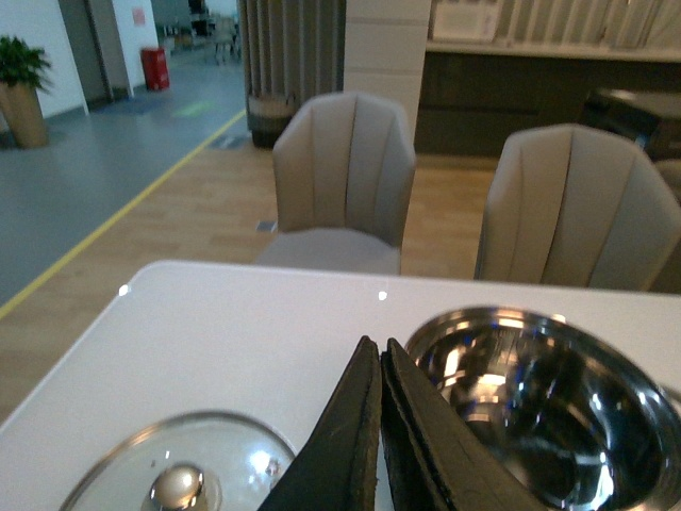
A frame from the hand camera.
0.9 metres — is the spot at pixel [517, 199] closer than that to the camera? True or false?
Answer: false
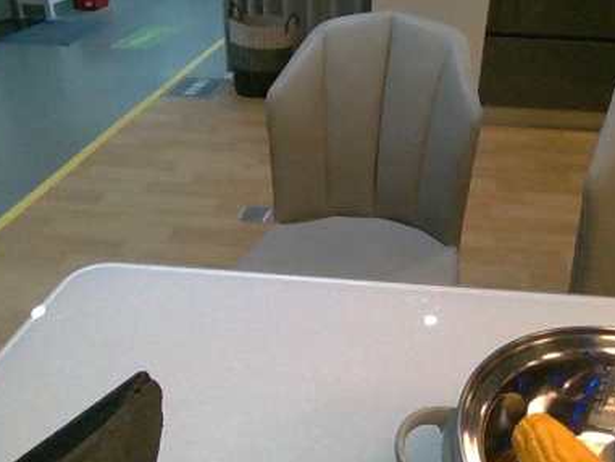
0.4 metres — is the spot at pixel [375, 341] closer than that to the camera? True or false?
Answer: false
